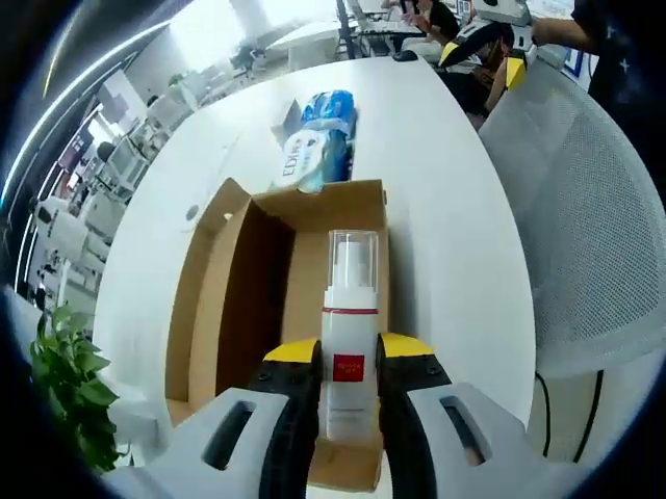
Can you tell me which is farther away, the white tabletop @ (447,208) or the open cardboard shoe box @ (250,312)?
the white tabletop
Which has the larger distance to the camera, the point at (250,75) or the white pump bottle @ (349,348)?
the point at (250,75)
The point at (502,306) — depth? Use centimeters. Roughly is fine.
around 21 cm
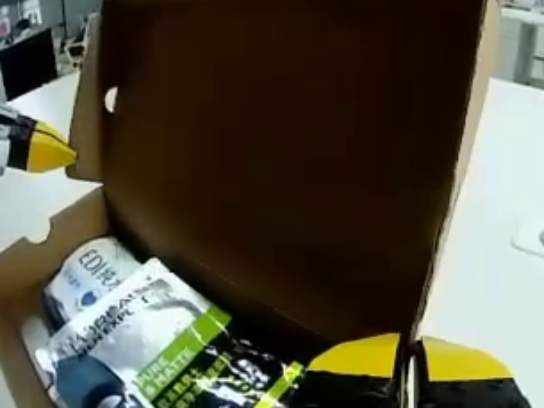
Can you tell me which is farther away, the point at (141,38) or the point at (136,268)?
the point at (136,268)
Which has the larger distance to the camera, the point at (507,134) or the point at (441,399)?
the point at (507,134)
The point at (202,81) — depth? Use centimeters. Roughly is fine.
around 19 cm
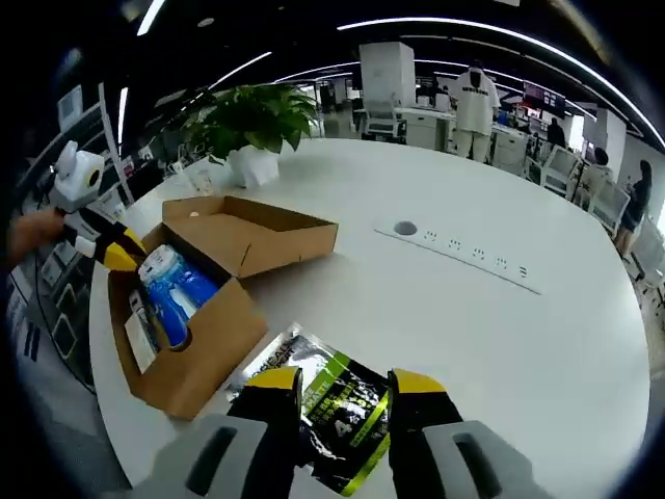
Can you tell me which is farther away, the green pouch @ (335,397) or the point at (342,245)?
the point at (342,245)
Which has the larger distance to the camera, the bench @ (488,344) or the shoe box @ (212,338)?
the bench
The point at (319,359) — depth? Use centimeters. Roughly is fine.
around 21 cm
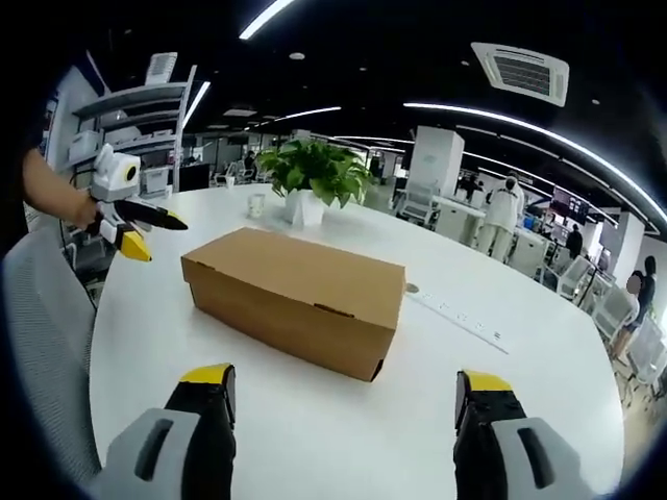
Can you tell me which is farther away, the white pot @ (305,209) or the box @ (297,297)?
the white pot
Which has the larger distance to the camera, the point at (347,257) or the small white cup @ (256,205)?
the small white cup @ (256,205)
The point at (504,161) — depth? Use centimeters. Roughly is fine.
around 436 cm
